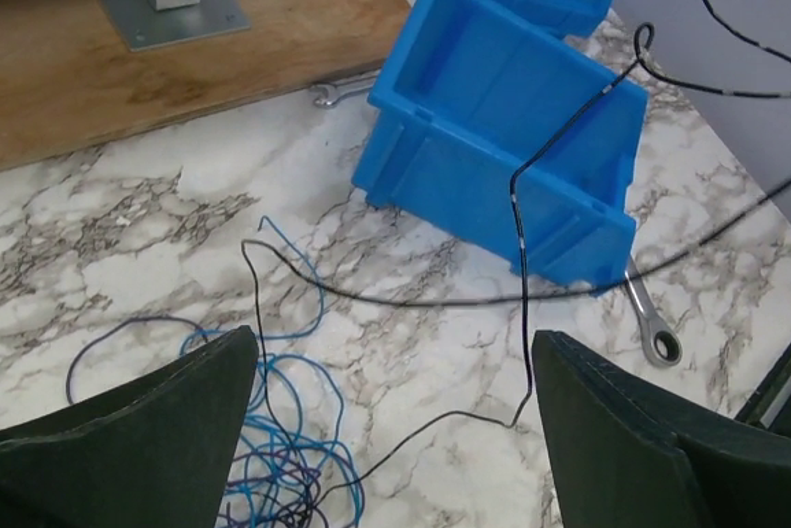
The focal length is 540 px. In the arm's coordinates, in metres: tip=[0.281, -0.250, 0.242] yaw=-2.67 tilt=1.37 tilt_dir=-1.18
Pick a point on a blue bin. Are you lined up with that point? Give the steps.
Blue bin: pixel (476, 87)
Going straight down, the gripper lands at: (282, 463)
Offset right in the image ≈ 0.126 m
Offset up in the image ≈ 0.320 m
Image right, in the arm's axes = (cos(yaw), sin(yaw)) = (cos(-2.67), sin(-2.67)) = (-0.891, -0.454)
Image up, in the arm's axes = (-sin(yaw), cos(yaw)) = (0.454, -0.891)
Move = offset right · image right + offset up · image up = 0.126 · (-0.891, -0.454) + 0.320 · (0.454, -0.891) = (0.033, -0.342) m
Target = tip + move = (0.281, -0.250) + (0.033, -0.342) = (0.314, -0.592) m
Length of the move = √(0.033² + (-0.342)²) = 0.344 m
Lined up (within 0.02 m)? 0.344 ≥ 0.02, so no
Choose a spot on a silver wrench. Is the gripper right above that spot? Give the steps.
Silver wrench: pixel (661, 347)
Going straight down, the gripper lands at: (282, 463)
Offset right in the image ≈ 0.327 m
Offset up in the image ≈ 0.117 m
Image right, in the arm's axes = (cos(yaw), sin(yaw)) = (cos(-2.67), sin(-2.67)) = (-0.891, -0.454)
Image up, in the arm's axes = (-sin(yaw), cos(yaw)) = (0.454, -0.891)
Move = offset right · image right + offset up · image up = 0.327 · (-0.891, -0.454) + 0.117 · (0.454, -0.891) = (-0.238, -0.253) m
Target = tip + move = (0.281, -0.250) + (-0.238, -0.253) = (0.043, -0.503) m
Length of the move = √((-0.238)² + (-0.253)²) = 0.347 m
Lined up (within 0.02 m)? 0.347 ≥ 0.02, so no
